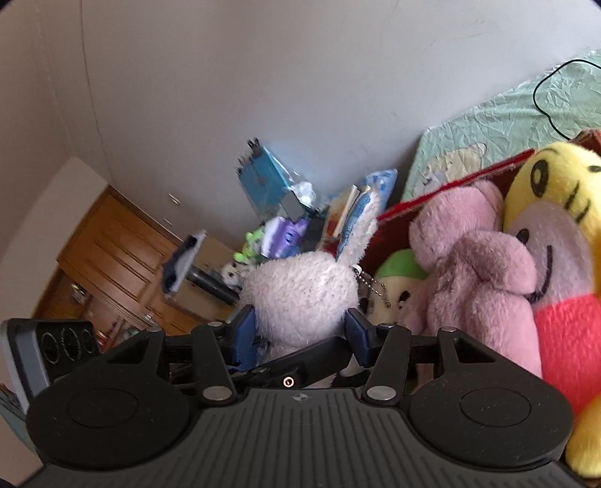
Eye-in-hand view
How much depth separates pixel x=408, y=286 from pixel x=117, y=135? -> about 42.0 in
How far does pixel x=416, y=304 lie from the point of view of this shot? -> about 6.4 in
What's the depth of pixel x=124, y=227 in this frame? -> about 87.3 in
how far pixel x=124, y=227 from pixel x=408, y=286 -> about 104.7 in
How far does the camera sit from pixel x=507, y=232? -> about 5.0 in
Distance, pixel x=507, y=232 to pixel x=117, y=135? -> about 67.8 in
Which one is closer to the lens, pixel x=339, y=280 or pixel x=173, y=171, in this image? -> pixel x=339, y=280
